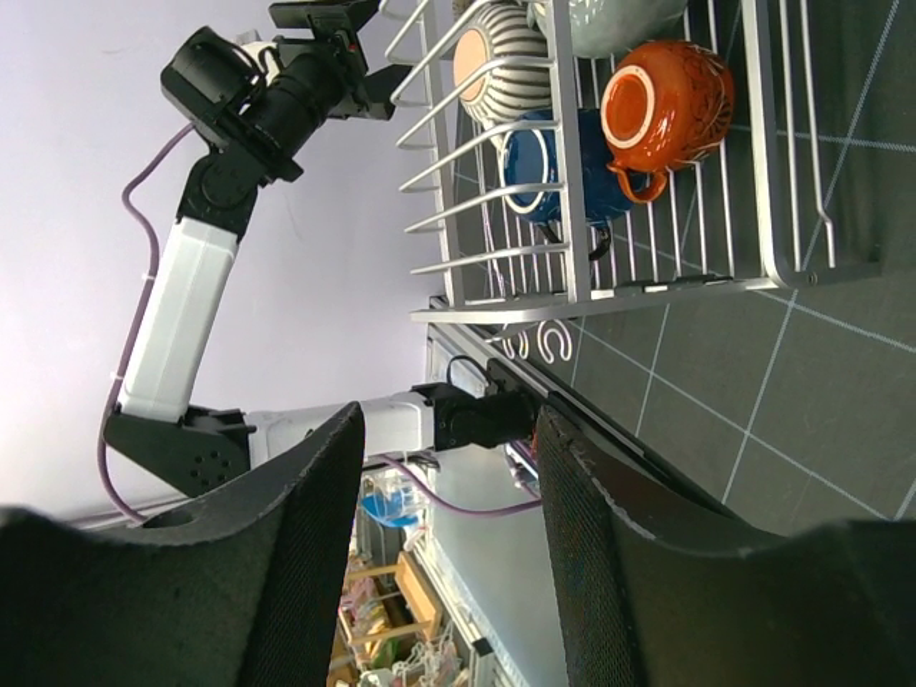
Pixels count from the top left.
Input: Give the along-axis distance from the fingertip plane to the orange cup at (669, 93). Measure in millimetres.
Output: Around 257 mm
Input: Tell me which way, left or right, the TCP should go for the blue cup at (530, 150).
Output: Right
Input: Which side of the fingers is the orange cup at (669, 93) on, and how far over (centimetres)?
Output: Right by 13.0 cm
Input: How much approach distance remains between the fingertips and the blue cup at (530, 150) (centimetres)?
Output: Around 30.4 cm
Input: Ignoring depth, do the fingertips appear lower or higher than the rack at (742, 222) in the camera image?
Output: Lower
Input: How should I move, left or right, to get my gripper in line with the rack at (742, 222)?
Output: Right
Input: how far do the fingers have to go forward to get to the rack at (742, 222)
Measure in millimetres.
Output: Around 252 mm
